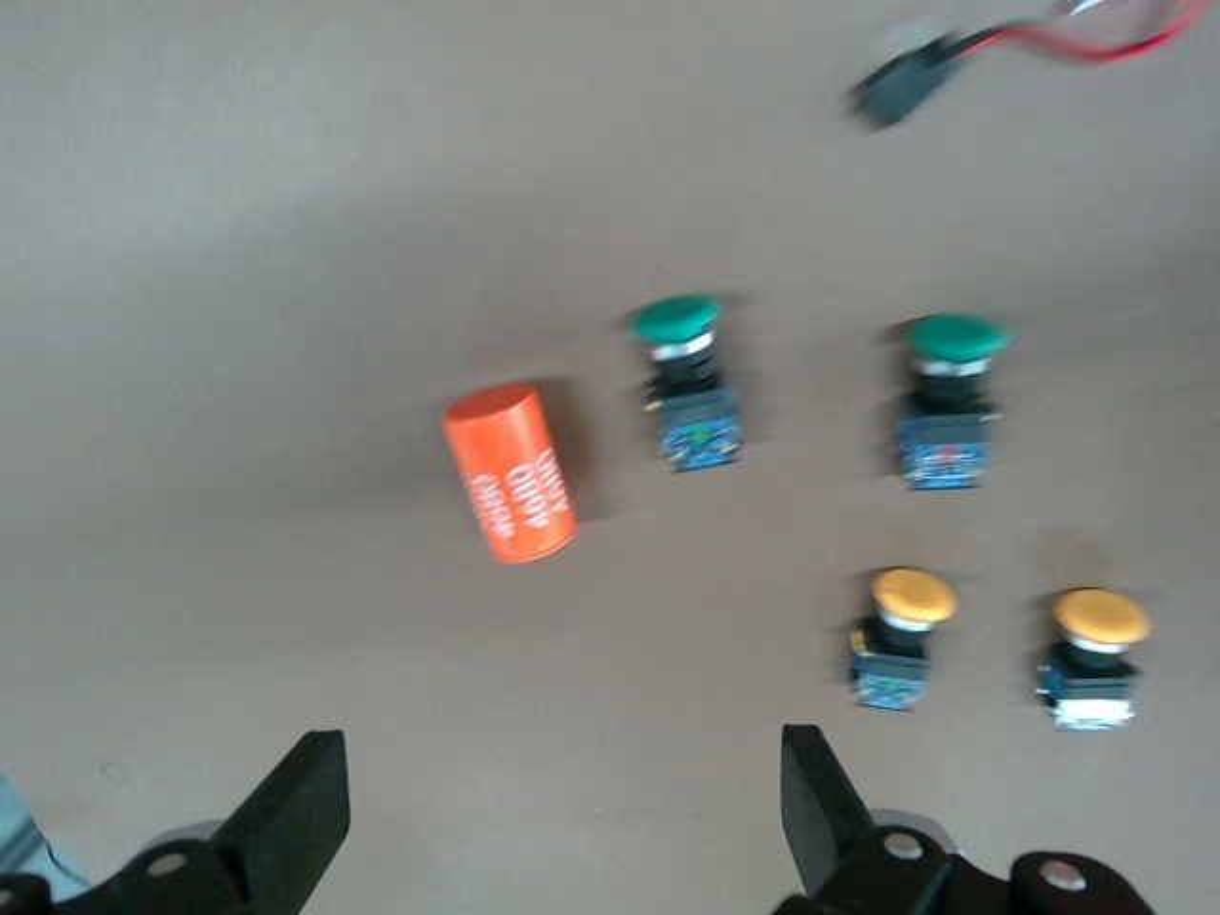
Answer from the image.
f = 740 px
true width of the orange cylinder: 4 cm
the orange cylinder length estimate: 9 cm
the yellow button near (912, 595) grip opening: 4 cm
